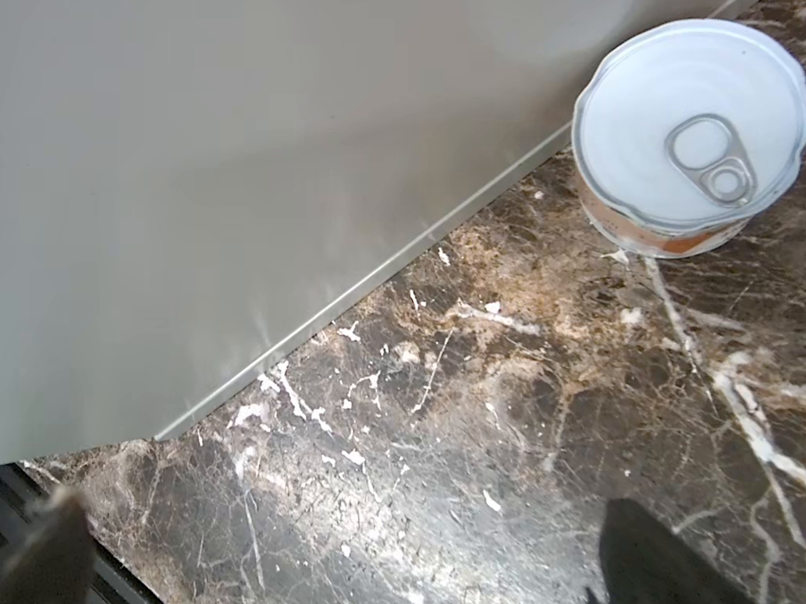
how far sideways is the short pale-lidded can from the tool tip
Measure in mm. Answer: 130 millimeters to the right
